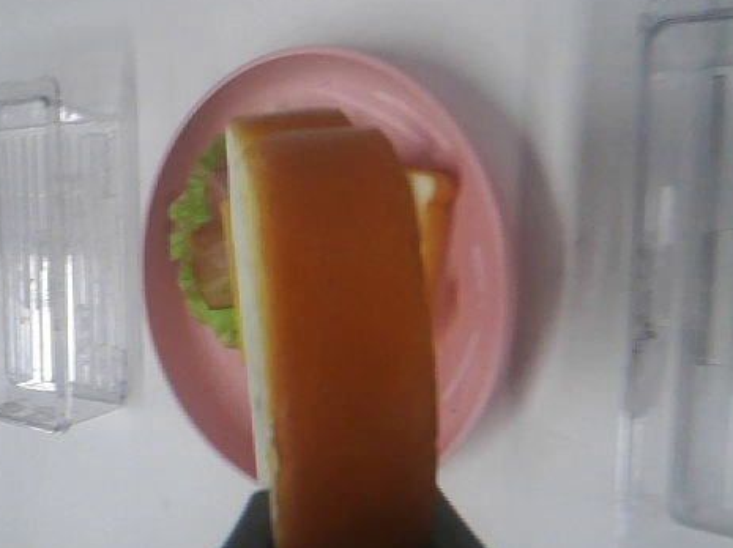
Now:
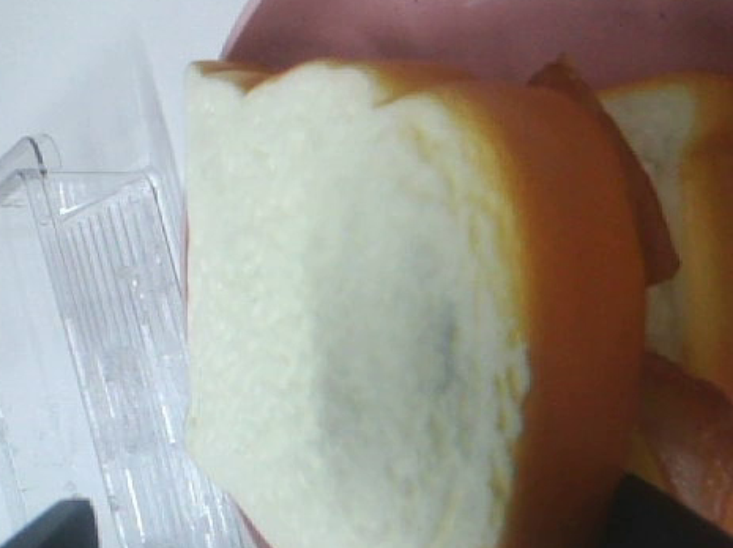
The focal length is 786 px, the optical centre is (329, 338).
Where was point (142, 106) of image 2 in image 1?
[122, 74]
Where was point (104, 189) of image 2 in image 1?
[75, 119]
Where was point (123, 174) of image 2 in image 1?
[93, 113]
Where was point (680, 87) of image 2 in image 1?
[431, 176]
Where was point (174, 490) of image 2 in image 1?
[71, 337]
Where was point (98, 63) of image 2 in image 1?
[90, 33]
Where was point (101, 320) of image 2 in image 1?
[35, 207]
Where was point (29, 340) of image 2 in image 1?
out of view
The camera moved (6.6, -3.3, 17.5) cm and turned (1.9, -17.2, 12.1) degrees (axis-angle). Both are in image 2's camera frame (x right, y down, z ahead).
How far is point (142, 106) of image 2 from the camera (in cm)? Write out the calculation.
Same point in image 1: (122, 74)
Lens distortion: small
Without the rotation = (122, 74) rotated by (-1.9, 17.2, -12.1) degrees = (317, 135)
Parallax in x = 317 - 142 = 175 px
Pixels from centre = 317 - 329 = -12 px
Depth = (focal length * move right - pixels from centre * move ahead) / parallax = (786 * 6.6 - (-12) * 17.5) / 175 = (5187.6 - (-210)) / 175 = 5397.6 / 175 = 30.8 cm
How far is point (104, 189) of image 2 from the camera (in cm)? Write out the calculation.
Same point in image 1: (75, 119)
Lens distortion: small
Without the rotation = (75, 119) rotated by (-1.9, 17.2, -12.1) degrees = (284, 188)
Parallax in x = 284 - 104 = 180 px
Pixels from centre = 284 - 329 = -45 px
Depth = (focal length * move right - pixels from centre * move ahead) / parallax = (786 * 6.6 - (-45) * 17.5) / 180 = (5187.6 - (-787.5)) / 180 = 5975.1 / 180 = 33.2 cm
